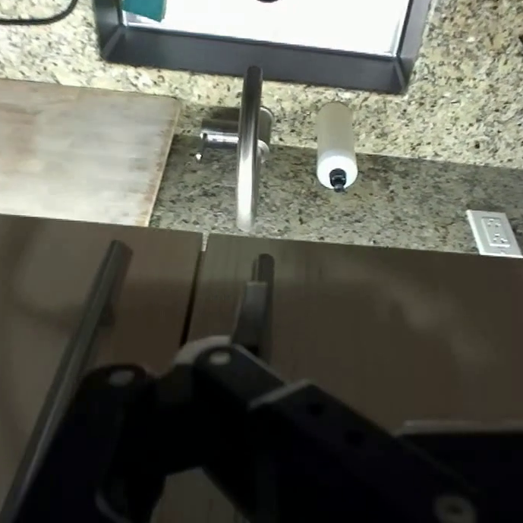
Query: Could a parallel gripper set to 100 millimetres close around the white bottle located at (336, 147)? Return a boolean.
Result: true
Query: nearer the camera? the faucet located at (249, 152) or the leaning board located at (36, 152)
Result: the faucet
Query: I want to know how far the white bottle located at (336, 147) is from the camera. No need to be exact.
Result: about 870 millimetres
